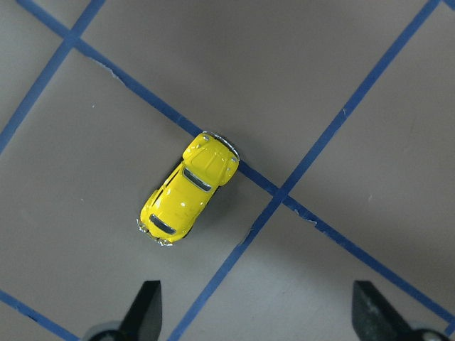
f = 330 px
What translation, sideways and vertical only, points the jaws at the yellow beetle car at (186, 192)? Give it in centimetres.

left 5.0 cm, up 2.6 cm

How much further along its pointing direction must the tool tip go to reach the level of the yellow beetle car at (186, 192)? Give it in centimetres.

12.2 cm

